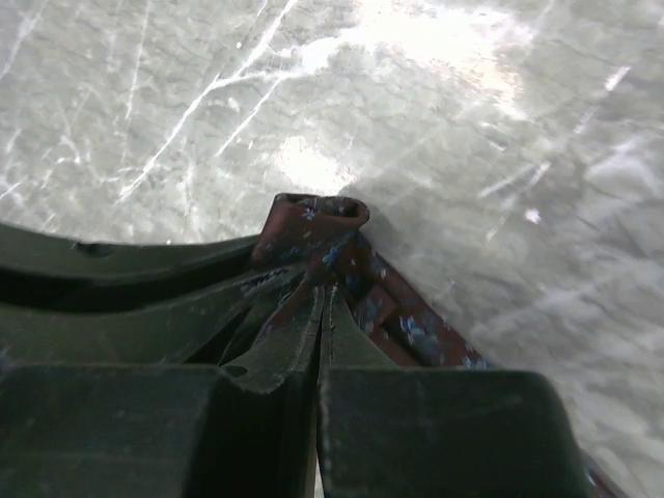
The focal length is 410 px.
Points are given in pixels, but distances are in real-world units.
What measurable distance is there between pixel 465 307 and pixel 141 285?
5.42 inches

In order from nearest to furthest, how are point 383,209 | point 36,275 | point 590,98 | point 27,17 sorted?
1. point 36,275
2. point 590,98
3. point 383,209
4. point 27,17

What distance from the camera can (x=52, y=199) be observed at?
0.30m

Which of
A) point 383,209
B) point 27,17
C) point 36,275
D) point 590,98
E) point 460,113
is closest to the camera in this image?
point 36,275

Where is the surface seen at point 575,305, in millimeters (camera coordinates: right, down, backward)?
(98, 24, -169)

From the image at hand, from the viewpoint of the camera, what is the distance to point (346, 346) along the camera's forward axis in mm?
91

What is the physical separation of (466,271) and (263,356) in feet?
0.41

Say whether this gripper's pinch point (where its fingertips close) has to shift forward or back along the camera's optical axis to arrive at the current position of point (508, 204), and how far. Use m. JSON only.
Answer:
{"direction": "forward", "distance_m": 0.022}

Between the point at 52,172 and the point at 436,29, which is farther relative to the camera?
the point at 52,172

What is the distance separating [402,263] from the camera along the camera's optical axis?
19.7 centimetres

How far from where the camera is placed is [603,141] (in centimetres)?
15.3

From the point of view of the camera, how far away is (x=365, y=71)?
0.18 m

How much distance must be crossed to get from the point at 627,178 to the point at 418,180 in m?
0.08

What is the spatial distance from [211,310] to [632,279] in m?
0.16

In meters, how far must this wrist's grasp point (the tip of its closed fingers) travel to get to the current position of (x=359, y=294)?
0.05

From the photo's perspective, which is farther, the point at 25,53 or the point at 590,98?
the point at 25,53

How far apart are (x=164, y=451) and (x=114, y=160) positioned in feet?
0.92

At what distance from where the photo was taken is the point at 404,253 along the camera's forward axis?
195 mm

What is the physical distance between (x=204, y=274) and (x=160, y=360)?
40 millimetres

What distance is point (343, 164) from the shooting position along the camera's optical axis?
0.651 feet

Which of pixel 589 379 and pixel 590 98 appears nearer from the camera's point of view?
pixel 590 98

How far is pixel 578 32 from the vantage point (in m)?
0.15

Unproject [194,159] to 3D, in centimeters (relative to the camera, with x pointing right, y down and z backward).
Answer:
(-8.4, -5.1, -23.6)

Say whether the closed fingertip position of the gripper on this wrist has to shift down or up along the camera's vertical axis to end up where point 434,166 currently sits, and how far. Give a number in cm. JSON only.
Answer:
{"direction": "up", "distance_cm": 5.4}

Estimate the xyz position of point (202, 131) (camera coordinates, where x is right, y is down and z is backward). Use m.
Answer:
(-0.077, -0.065, -0.229)

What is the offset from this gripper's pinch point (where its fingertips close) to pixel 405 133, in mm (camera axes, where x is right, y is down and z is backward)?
(35, -69, -34)

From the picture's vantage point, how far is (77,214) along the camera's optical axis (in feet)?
0.96
